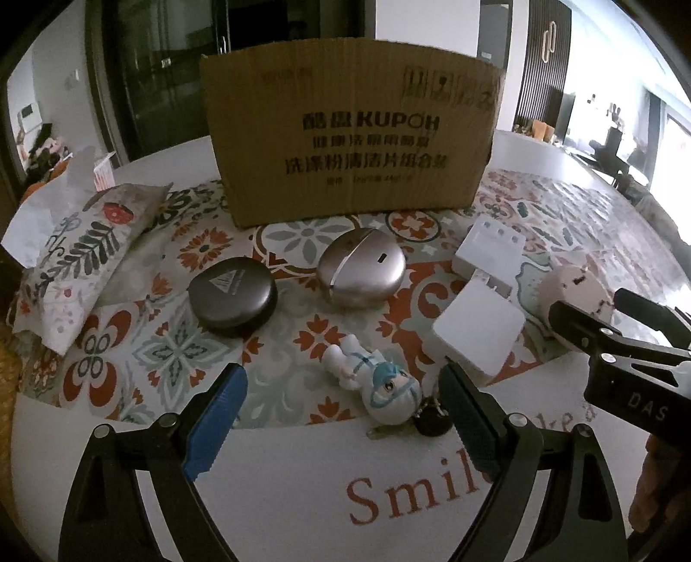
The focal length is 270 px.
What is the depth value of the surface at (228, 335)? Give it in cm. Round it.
15 centimetres
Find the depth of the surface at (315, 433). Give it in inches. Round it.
5 inches
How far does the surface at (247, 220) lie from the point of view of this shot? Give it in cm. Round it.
21 centimetres
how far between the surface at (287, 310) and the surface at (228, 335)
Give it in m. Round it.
0.04 metres
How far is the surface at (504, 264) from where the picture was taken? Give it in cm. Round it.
17 centimetres
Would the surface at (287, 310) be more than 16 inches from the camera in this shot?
no
